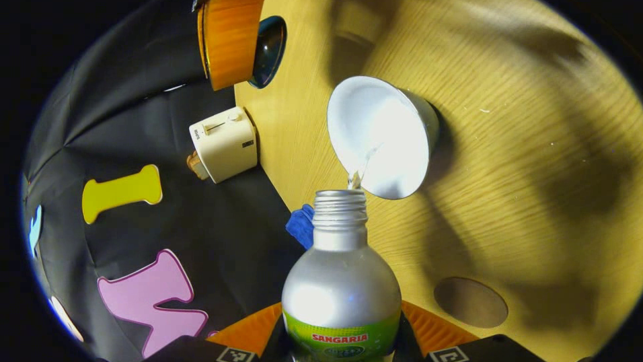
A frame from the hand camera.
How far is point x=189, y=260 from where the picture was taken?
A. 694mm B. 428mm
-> B
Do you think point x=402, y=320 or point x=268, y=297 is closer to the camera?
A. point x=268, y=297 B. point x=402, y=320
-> B
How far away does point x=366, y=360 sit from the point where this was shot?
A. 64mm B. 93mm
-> A
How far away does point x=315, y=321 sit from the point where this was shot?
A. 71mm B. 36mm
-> A
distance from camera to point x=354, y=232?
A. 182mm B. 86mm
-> B
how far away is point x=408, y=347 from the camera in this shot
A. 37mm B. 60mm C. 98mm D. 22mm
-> B
